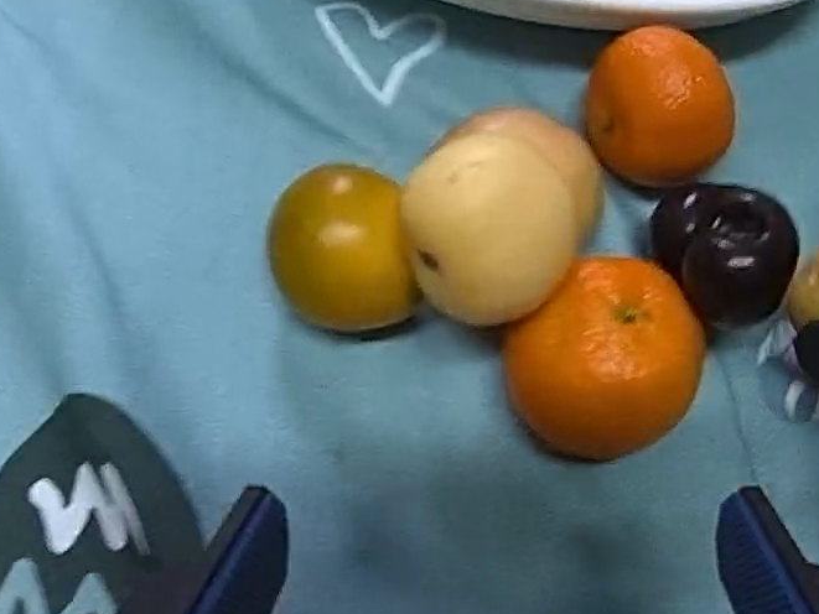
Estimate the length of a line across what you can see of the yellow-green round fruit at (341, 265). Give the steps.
Actual size ≈ 3.9 cm
Edges: (323, 164), (354, 333)
Size in the image = √((354 − 323)² + (333 − 164)²) = 172 px
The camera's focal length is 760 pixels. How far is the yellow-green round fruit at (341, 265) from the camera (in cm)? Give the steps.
Depth = focal length × actual size ÷ size in the image = 760 × 3.9 ÷ 172 = 17.2 cm
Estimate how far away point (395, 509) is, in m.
0.168
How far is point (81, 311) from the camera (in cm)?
17.5
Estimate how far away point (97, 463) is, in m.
0.160
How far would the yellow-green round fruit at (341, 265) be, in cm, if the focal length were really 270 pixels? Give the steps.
Depth = focal length × actual size ÷ size in the image = 270 × 3.9 ÷ 172 = 6.1 cm
